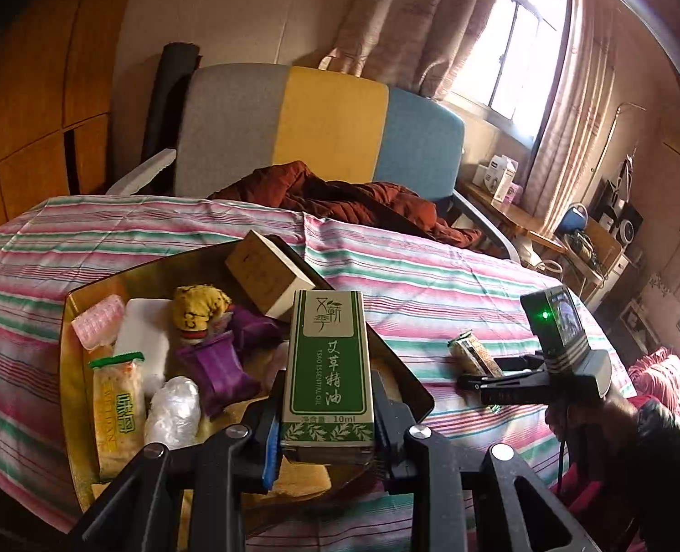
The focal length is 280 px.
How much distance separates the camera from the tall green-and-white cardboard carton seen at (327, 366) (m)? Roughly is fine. Depth: 0.10 m.
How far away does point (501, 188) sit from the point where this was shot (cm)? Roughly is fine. Maybe 123 cm.
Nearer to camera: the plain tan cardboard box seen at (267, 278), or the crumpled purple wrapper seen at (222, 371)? Looks like the crumpled purple wrapper.
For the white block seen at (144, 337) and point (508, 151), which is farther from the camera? Point (508, 151).
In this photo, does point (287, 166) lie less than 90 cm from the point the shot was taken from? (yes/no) yes
